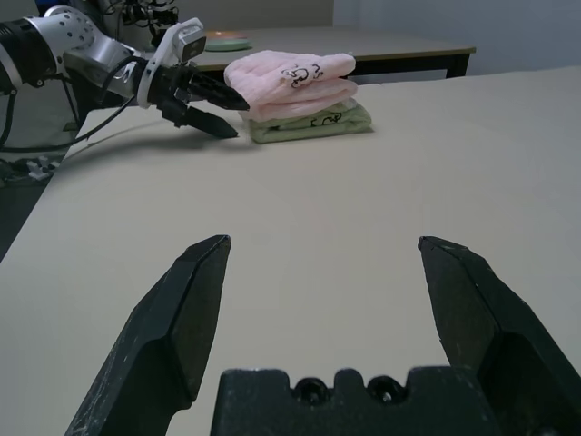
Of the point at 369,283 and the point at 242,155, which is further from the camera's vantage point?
the point at 242,155

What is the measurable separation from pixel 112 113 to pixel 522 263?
0.62 m

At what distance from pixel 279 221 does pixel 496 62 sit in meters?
1.40

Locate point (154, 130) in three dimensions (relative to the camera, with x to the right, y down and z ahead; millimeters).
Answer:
(-194, -134, 531)

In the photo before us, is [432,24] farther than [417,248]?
Yes

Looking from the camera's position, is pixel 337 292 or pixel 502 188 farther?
pixel 502 188

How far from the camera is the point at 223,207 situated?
34.4 centimetres

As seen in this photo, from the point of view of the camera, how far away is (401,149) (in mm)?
470

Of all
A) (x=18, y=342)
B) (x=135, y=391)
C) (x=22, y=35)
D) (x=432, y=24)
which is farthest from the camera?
(x=432, y=24)

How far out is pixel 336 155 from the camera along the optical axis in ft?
1.49

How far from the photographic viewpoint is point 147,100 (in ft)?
1.45

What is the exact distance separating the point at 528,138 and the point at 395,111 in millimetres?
208

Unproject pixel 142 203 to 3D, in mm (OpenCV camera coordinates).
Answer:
(-140, -17, 353)

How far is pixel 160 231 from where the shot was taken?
31.1 cm

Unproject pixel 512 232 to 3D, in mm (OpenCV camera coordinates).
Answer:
(200, 10, 310)

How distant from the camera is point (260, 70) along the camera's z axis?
0.49m

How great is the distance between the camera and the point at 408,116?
59.1cm

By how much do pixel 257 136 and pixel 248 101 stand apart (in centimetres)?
4.8

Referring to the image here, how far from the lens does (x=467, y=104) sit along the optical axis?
66.4cm

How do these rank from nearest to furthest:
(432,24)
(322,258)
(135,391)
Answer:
(135,391) → (322,258) → (432,24)

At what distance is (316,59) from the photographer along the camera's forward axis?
1.570 ft

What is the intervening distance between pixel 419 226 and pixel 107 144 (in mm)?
413

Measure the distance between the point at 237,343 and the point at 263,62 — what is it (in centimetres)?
40.7
